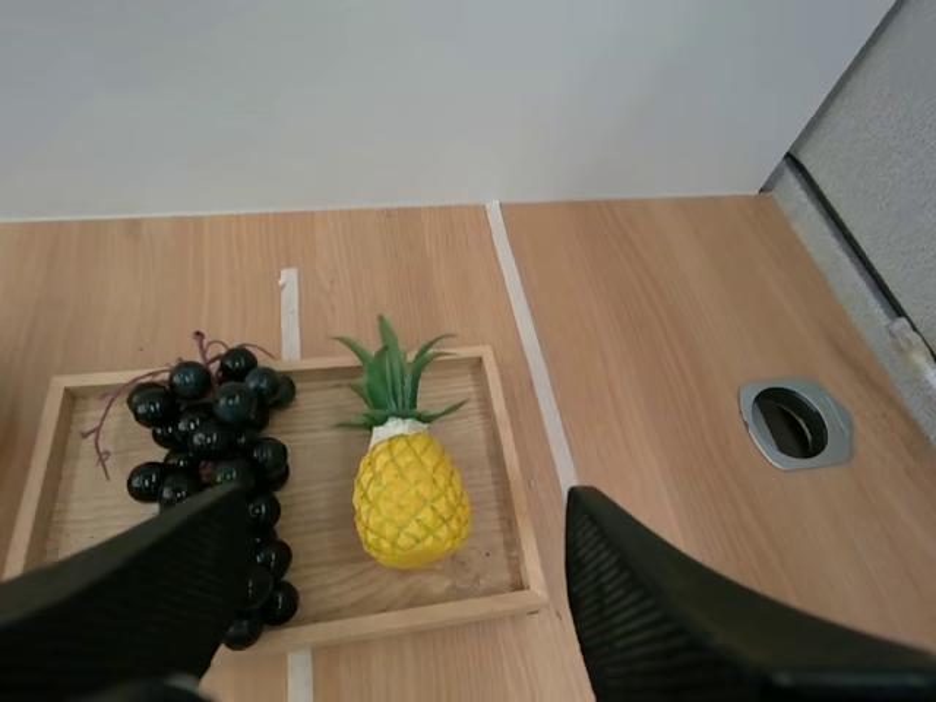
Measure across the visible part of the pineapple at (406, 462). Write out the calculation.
True span: about 11.4 cm
Opposite edges: (398, 344), (414, 567)
Span in pixels = sqrt((414 - 398)^2 + (567 - 344)^2) = 224 px
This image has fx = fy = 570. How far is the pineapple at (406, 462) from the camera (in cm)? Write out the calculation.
Depth = focal length * true span / span in pixels = 570 * 11.4 / 224 = 29.0 cm
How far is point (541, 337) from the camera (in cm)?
40.8
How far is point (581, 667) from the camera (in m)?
0.299
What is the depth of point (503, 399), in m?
0.349
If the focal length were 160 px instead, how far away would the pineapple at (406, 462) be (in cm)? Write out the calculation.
Depth = focal length * true span / span in pixels = 160 * 11.4 / 224 = 8.1 cm
